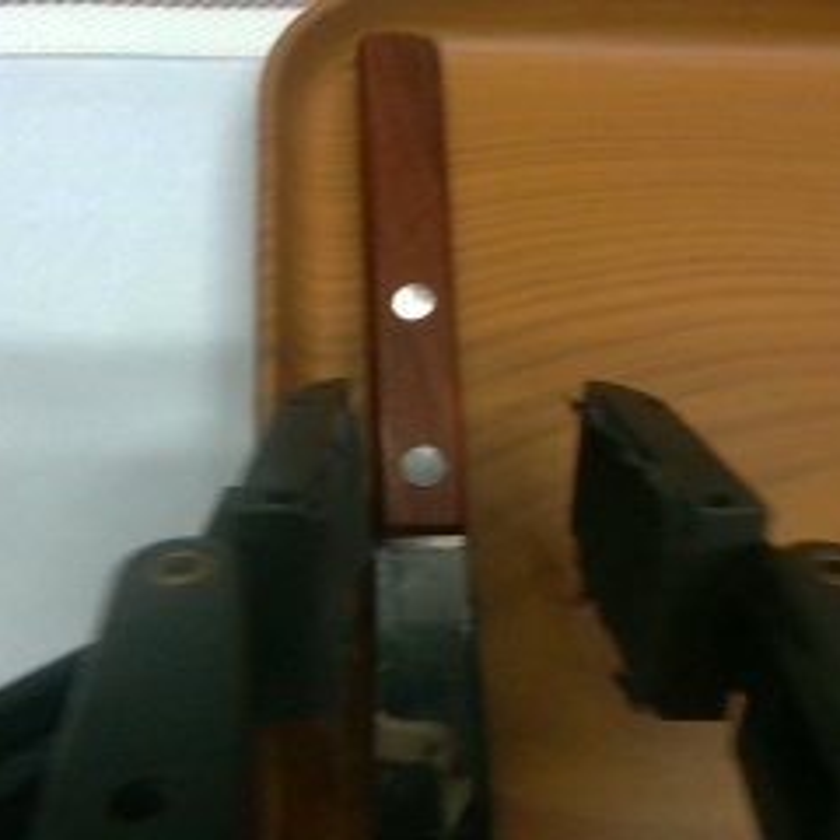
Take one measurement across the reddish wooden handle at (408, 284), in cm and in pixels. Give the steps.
Real span ~ 1.4 cm
Edge pixels: (370, 286), (454, 283)
Apparent span = sqrt((454 - 370)**2 + (286 - 283)**2) = 84 px
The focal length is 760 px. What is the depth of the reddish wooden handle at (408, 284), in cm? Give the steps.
Distance from the camera = focal length * real span / apparent span = 760 * 1.4 / 84 = 12.7 cm
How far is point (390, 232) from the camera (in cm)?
12.7
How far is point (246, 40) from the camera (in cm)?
15.9
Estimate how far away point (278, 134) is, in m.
0.13
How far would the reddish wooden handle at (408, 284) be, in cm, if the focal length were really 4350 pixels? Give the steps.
Distance from the camera = focal length * real span / apparent span = 4350 * 1.4 / 84 = 72.5 cm
